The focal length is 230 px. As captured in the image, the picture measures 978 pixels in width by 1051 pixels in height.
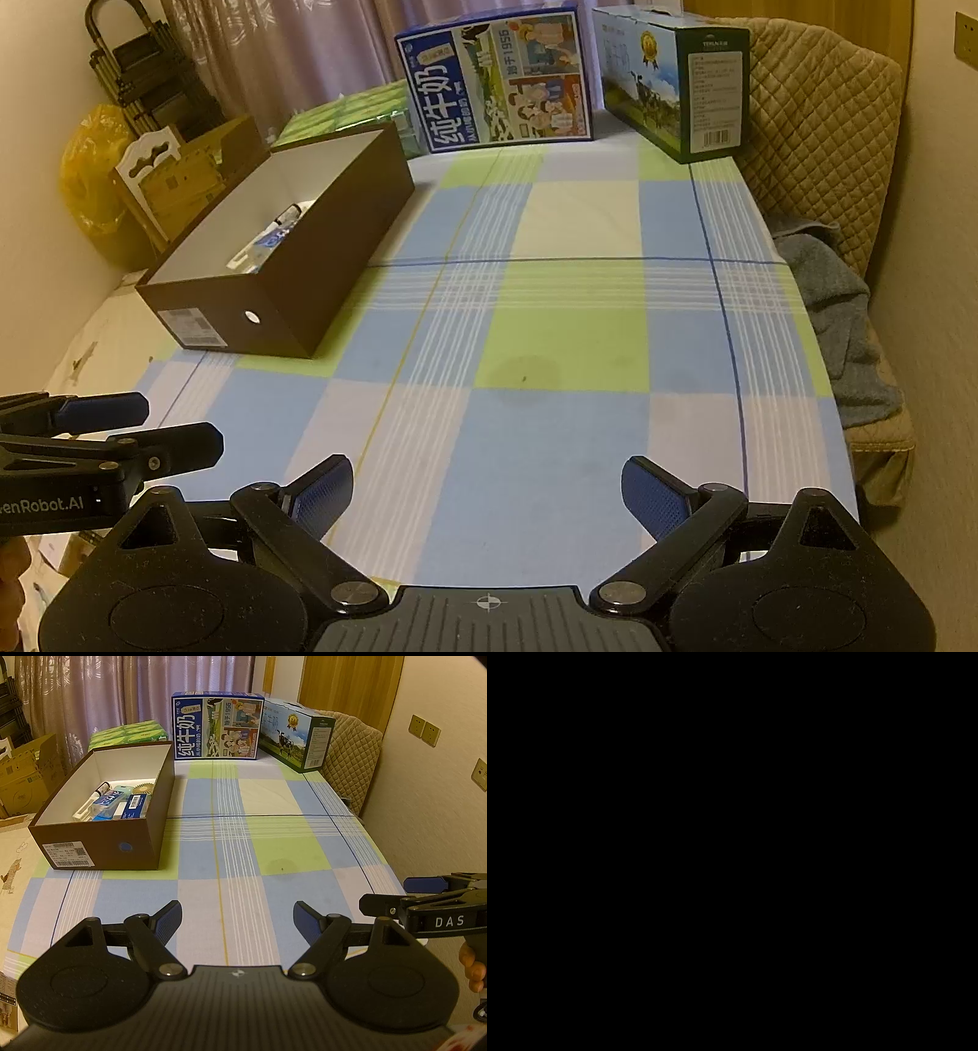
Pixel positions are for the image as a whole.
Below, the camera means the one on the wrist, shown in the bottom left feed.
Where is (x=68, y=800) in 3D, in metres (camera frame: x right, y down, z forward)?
(-0.385, -0.113, 0.388)

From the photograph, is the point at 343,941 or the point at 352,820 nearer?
the point at 343,941

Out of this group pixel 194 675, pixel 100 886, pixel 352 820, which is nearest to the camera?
pixel 100 886

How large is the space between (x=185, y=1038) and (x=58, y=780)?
1332 millimetres

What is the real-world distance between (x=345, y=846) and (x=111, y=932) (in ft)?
1.60

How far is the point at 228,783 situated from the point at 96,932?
565 millimetres

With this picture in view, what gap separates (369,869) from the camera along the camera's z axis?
16.89 inches

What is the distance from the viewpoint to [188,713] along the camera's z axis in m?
0.55

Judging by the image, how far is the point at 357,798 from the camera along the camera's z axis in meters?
0.97

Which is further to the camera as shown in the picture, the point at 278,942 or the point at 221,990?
the point at 278,942

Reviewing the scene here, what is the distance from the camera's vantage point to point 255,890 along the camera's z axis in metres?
0.37

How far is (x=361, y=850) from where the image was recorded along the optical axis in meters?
0.47

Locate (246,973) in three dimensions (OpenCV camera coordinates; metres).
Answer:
(0.001, 0.035, 0.059)

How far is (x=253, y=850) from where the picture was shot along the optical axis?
0.43 metres

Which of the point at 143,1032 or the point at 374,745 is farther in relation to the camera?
the point at 374,745

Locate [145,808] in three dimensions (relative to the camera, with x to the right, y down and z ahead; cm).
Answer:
(-18.8, -8.3, 40.8)

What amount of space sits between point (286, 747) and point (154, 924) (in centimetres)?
71.1

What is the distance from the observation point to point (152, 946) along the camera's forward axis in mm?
70

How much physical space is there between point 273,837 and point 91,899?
36.8cm

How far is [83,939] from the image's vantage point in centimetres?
7.2

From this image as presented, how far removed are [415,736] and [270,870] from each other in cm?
86.9

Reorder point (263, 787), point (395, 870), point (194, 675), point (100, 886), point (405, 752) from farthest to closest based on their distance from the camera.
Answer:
point (194, 675)
point (395, 870)
point (405, 752)
point (263, 787)
point (100, 886)

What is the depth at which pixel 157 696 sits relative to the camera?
112.7 cm
